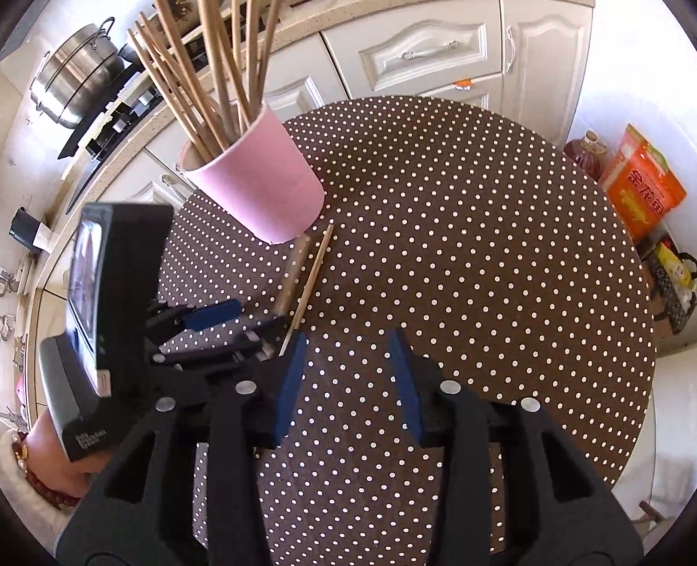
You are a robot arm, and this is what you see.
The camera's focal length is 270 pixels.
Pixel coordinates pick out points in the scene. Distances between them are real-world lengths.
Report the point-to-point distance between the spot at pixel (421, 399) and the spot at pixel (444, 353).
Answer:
0.106 meters
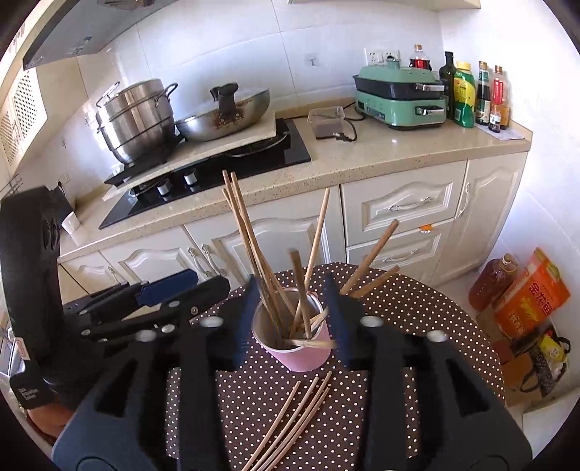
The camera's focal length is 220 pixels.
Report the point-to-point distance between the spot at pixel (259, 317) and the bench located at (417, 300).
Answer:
0.244 meters
